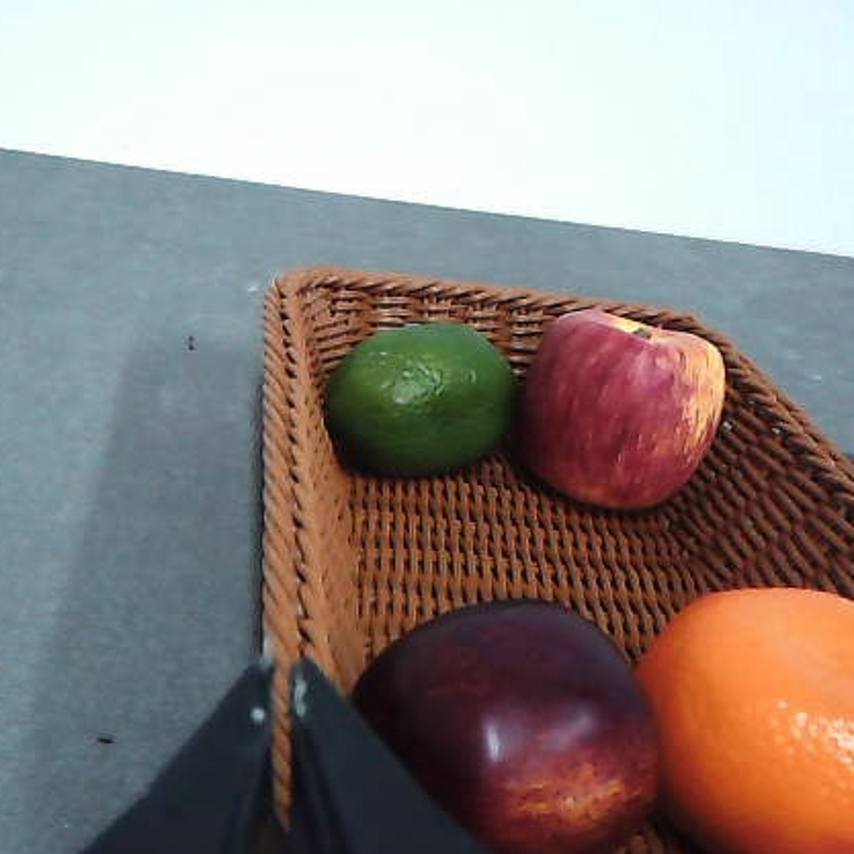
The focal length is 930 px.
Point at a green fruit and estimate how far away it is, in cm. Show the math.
Pixel: (420, 394)
Endpoints: (327, 405), (515, 392)
Span in pixels = √((515 - 327)² + (405 - 392)²) = 188 px
Actual span ≈ 7.3 cm
Distance = focal length × actual span / span in pixels = 930 × 7.3 / 188 = 36.1 cm
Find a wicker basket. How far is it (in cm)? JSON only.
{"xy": [367, 553], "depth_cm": 32.3}
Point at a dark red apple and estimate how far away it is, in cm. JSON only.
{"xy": [506, 703], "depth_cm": 19.5}
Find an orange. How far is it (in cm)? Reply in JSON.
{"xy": [781, 691], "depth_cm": 21.0}
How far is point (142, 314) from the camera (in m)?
0.495
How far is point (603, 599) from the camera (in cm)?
32.2
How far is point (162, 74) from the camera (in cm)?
69.3
